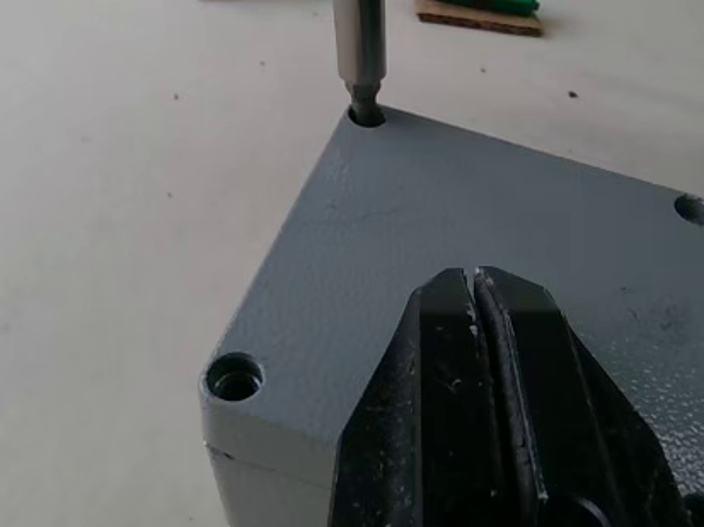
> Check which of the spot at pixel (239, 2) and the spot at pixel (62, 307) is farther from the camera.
the spot at pixel (239, 2)
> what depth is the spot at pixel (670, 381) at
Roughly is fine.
101 mm
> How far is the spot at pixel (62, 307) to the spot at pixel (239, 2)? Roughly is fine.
138 mm
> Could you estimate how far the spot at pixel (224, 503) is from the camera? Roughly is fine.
125 mm
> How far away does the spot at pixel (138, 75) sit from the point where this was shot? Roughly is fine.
216 mm
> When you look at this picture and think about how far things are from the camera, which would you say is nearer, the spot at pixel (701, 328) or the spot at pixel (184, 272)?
the spot at pixel (701, 328)
